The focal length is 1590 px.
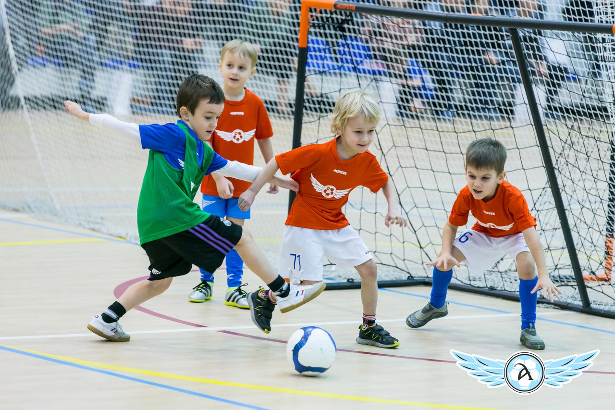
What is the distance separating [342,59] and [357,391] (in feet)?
28.7

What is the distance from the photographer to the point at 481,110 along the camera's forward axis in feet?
50.1

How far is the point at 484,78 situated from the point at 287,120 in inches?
98.4

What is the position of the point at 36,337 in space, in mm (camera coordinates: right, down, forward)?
(-1267, 617, 7418)

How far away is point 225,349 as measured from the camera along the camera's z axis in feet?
23.8

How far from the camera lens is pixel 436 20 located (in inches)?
363

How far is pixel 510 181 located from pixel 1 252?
7736 millimetres

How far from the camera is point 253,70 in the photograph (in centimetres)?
932

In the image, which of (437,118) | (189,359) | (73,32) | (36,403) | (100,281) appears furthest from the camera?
(73,32)

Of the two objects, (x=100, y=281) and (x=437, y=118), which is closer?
(x=100, y=281)

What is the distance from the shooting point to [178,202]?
7.01 metres

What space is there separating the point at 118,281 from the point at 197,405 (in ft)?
15.4

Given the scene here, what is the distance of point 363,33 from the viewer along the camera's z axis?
15187 mm

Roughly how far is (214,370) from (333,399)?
84cm

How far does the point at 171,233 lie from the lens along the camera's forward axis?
7016mm

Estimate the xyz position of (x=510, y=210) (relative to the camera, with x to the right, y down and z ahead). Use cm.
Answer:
(99, 3, 779)

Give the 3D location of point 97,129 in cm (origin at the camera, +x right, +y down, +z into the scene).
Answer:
(-295, -106, 2227)

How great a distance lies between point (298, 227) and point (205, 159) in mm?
683

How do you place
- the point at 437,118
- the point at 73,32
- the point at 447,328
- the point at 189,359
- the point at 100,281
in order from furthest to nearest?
the point at 73,32 → the point at 437,118 → the point at 100,281 → the point at 447,328 → the point at 189,359

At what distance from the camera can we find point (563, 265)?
38.4ft

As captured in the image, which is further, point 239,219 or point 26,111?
point 26,111

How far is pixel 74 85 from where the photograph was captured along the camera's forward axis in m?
18.2
